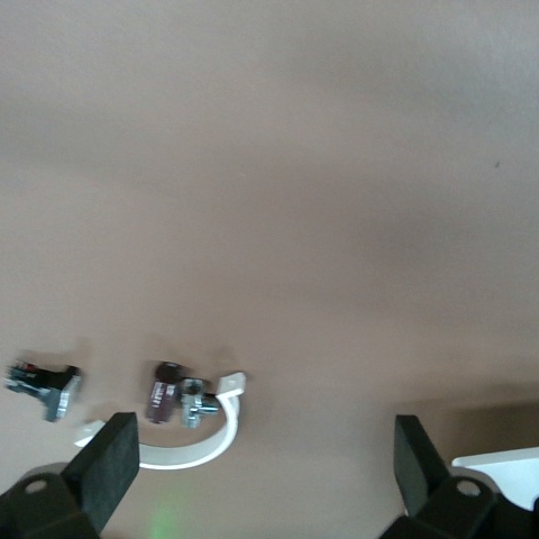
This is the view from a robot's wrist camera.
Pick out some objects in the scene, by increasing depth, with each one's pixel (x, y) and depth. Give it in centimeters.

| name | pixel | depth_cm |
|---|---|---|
| small black metal part | [55, 390] | 41.8 |
| dark purple cylindrical part | [164, 395] | 43.1 |
| white curved plastic handle | [230, 386] | 43.6 |
| small metal connector | [195, 404] | 44.9 |

